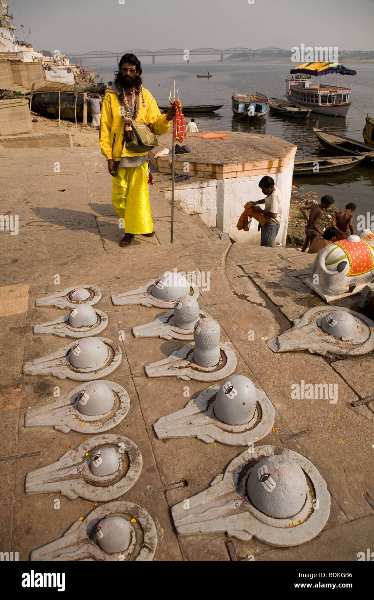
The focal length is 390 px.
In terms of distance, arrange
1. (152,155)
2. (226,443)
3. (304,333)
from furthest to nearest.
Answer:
(152,155)
(304,333)
(226,443)

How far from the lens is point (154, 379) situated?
3721 mm

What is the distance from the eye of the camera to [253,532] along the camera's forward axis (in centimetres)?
254

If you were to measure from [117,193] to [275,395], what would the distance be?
3722 mm

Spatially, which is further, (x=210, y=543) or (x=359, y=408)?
(x=359, y=408)

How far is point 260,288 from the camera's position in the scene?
5109 millimetres

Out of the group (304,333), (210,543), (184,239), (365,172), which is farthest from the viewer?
(365,172)

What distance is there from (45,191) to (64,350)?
17.1 ft

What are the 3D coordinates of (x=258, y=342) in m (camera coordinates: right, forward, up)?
(0.77, 4.23, -0.46)

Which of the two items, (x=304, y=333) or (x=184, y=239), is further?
(x=184, y=239)

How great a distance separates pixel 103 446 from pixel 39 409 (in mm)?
733

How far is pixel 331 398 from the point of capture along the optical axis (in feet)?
11.8

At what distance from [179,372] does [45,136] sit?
34.6 feet

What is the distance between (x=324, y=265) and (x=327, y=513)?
2.91 meters

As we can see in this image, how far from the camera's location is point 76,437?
3172mm

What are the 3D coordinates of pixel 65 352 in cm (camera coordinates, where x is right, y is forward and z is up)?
(-123, 395, -54)

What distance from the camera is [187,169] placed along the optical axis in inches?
339

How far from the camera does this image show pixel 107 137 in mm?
5273

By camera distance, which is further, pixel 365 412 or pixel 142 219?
pixel 142 219

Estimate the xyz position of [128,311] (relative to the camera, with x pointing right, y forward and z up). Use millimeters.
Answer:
(-695, 4625, -136)

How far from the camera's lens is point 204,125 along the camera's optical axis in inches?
1505

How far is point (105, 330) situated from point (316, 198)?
1658cm

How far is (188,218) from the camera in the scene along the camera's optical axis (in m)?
7.25
